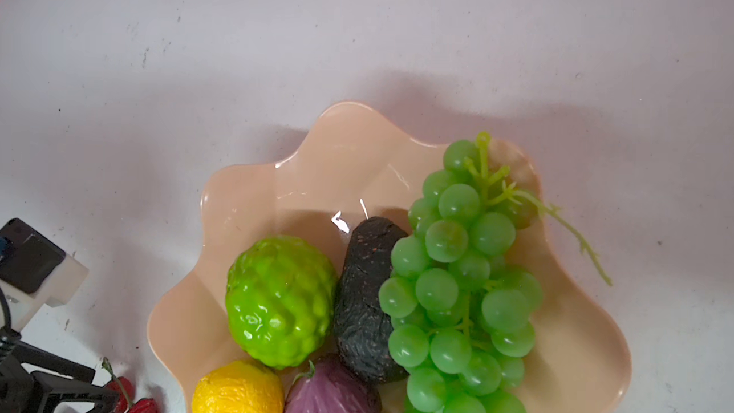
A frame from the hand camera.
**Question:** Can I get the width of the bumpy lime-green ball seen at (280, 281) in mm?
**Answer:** 60

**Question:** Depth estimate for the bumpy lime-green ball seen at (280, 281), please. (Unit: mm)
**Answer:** 209

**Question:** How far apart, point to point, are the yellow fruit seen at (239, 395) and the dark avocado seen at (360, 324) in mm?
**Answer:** 76

